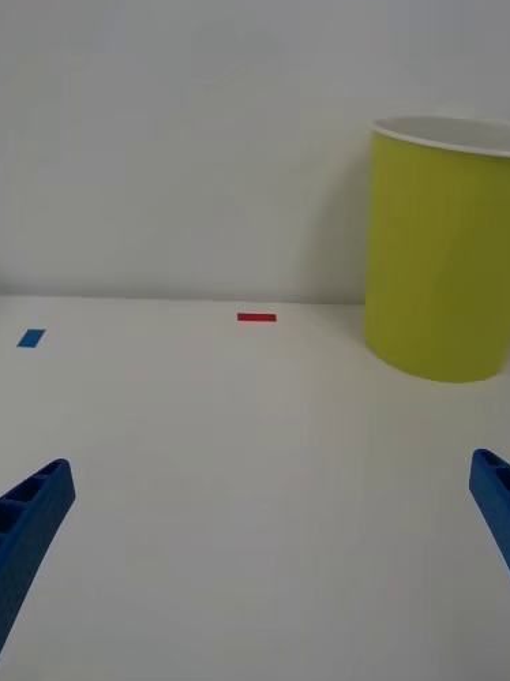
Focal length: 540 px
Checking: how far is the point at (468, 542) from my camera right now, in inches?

That's 14.0 inches.

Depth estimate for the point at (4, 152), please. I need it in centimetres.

It's roughly 57.8 centimetres from the lens.

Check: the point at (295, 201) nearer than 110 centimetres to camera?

yes

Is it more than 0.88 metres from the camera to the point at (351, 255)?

no

